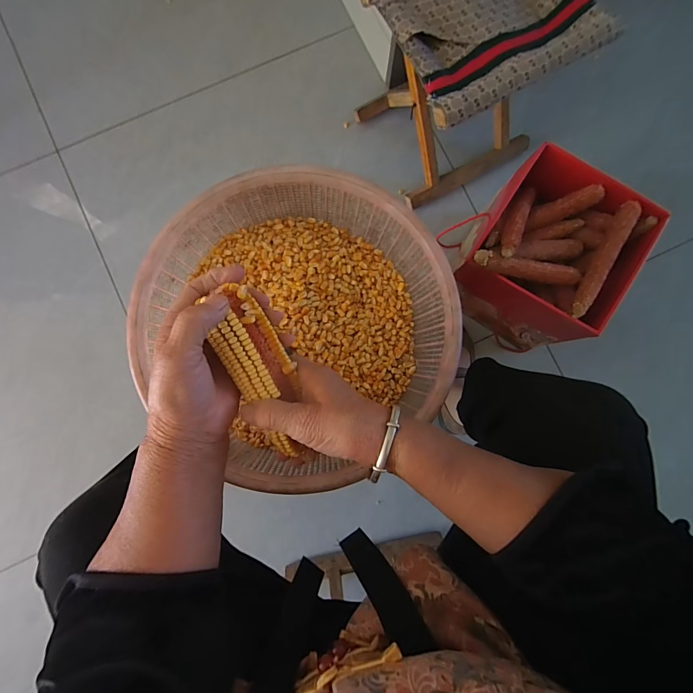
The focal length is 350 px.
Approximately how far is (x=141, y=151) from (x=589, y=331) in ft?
3.14

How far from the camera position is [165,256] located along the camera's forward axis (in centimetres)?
40.3

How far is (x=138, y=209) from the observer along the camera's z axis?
2.545 ft

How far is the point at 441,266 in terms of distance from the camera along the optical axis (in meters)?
0.41

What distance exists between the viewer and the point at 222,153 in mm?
805

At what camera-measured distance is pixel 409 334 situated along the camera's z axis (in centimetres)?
48.2

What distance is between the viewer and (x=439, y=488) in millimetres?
255

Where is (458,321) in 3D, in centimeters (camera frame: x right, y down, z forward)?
(12.5, -2.8, 39.5)

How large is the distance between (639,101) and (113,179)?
1251 millimetres

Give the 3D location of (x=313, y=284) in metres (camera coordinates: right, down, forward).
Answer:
(-0.043, -0.080, 0.458)

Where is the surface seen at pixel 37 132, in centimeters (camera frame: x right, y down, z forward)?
(-69.9, -48.3, 79.9)

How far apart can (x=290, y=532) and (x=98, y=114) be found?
3.340ft

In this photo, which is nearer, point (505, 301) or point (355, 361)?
point (355, 361)

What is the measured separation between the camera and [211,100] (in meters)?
0.82

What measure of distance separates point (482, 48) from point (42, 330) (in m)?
0.99

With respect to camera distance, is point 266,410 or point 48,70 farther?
point 48,70

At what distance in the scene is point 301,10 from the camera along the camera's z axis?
0.82m

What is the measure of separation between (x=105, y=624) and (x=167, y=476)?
92 millimetres

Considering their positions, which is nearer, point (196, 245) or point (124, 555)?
point (124, 555)

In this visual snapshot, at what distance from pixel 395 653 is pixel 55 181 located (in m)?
1.04

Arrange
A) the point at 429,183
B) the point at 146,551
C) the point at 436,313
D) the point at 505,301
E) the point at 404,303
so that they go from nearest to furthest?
1. the point at 146,551
2. the point at 436,313
3. the point at 404,303
4. the point at 505,301
5. the point at 429,183

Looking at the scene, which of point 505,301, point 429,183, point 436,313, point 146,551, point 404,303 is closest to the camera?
point 146,551

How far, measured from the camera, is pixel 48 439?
0.77 metres
